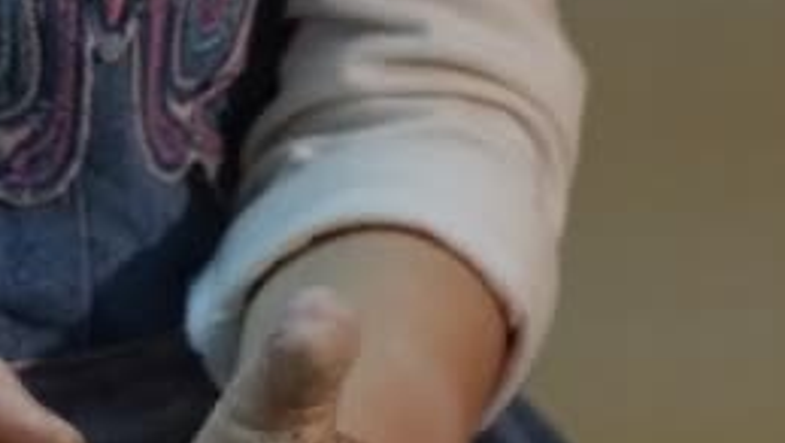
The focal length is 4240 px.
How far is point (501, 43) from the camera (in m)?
1.492
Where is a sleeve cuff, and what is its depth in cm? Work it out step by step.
Position in the image: (404, 201)
Edge pixels: (219, 247), (556, 223)
Size in the image = sqrt((556 - 219)^2 + (247 - 223)^2) = 338 px
True size: about 11.2 cm
Depth = focal length * true size / size in the image = 4240 * 11.2 / 338 = 140.5 cm
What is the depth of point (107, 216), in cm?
138.9
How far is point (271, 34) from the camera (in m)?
1.509
